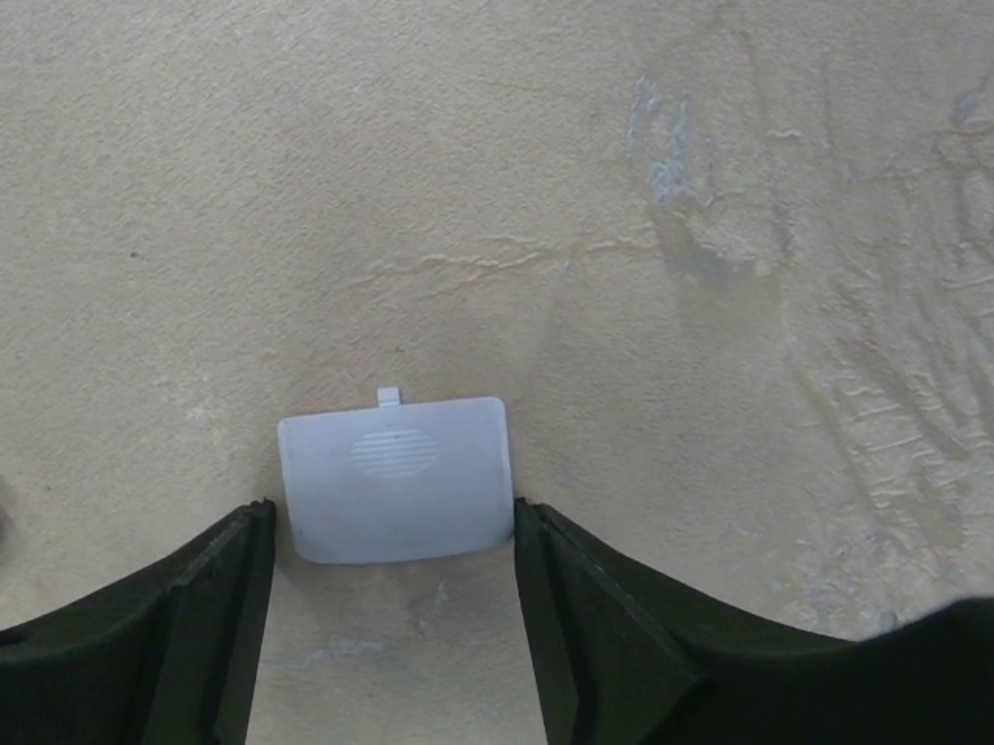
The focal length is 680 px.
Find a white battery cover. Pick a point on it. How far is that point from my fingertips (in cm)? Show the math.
Where the fingertips would meet: at (395, 501), depth ≈ 14.8 cm
White battery cover: at (396, 478), depth ≈ 14.9 cm
Ahead = object depth − fingertip depth = 14.9 − 14.8 = 0.1 cm
Right of the fingertips ≈ 0.0 cm
Down from the fingertips ≈ -0.5 cm
Straight-line distance = √(ahead² + right² + down²) = √(0.1² + 0.0² + (-0.5)²) = 0.5 cm
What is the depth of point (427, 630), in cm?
16.1
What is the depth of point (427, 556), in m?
0.152
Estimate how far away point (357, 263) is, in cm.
14.0
